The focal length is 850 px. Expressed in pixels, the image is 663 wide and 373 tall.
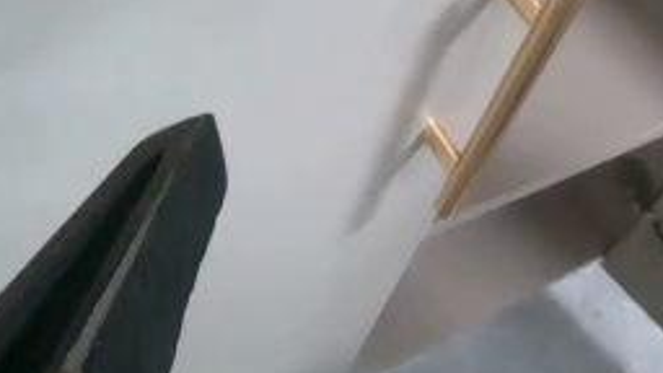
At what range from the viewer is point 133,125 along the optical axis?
28.6cm

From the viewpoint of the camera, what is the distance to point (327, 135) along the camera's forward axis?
369mm

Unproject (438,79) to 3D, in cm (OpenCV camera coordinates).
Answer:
(4.9, -4.9, 37.8)

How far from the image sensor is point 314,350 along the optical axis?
634 millimetres

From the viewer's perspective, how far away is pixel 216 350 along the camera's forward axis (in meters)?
0.518

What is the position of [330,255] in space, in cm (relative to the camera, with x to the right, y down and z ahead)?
(0.1, 3.8, 48.2)

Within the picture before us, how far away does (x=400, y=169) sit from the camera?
0.442 metres

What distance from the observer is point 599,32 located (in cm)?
66.0

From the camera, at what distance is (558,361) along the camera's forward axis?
38.32 inches

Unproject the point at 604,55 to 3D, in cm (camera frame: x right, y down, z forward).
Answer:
(21.6, -10.4, 64.4)

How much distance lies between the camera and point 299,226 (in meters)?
0.430

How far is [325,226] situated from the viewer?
448 mm
